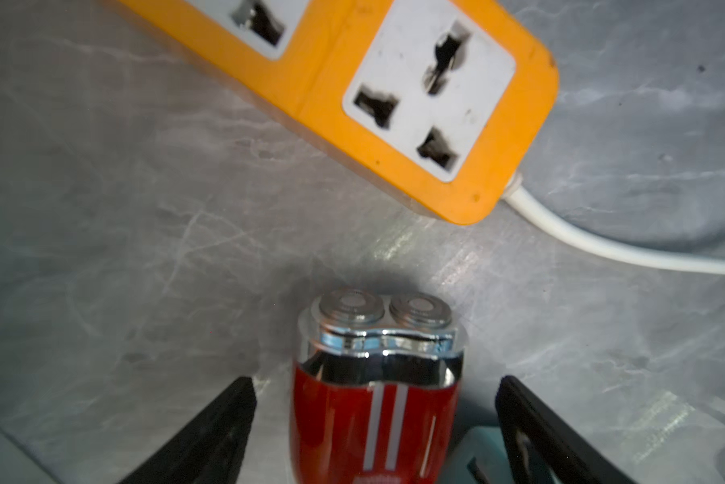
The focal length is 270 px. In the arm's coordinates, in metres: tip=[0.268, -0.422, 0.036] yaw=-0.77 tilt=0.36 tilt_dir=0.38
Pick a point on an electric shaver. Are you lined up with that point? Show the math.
Electric shaver: pixel (376, 397)
Spot straight below the gripper: (378, 391)
Error right in the picture ≈ -0.003 m
Error up in the picture ≈ 0.011 m (as if seen from straight overhead; perspective puts the point's pixel below the landing spot)
Picture right, in the arm's axes = (cos(yaw), sin(yaw)) = (cos(-0.77), sin(-0.77)) = (0.718, -0.696)
Picture up, in the arm's axes = (-sin(yaw), cos(yaw)) = (0.696, 0.718)
Move = error right · picture right + error up · picture up = -0.003 · (0.718, -0.696) + 0.011 · (0.696, 0.718) = (0.006, 0.010) m
Target = tip + move = (0.268, -0.422) + (0.006, 0.010) = (0.274, -0.412) m
Distance to move = √(0.006² + 0.010²) = 0.012 m
Lined up (within 0.02 m)? 0.012 < 0.02, so yes
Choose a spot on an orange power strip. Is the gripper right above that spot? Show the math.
Orange power strip: pixel (326, 84)
Spot straight below the gripper: (378, 391)
Error right in the picture ≈ -0.015 m
Error up in the picture ≈ 0.089 m
Picture right, in the arm's axes = (cos(yaw), sin(yaw)) = (cos(-0.77), sin(-0.77)) = (0.718, -0.696)
Picture up, in the arm's axes = (-sin(yaw), cos(yaw)) = (0.696, 0.718)
Move = error right · picture right + error up · picture up = -0.015 · (0.718, -0.696) + 0.089 · (0.696, 0.718) = (0.051, 0.074) m
Target = tip + move = (0.268, -0.422) + (0.051, 0.074) = (0.319, -0.348) m
Distance to move = √(0.051² + 0.074²) = 0.090 m
Lined up (within 0.02 m)? 0.090 ≥ 0.02, so no
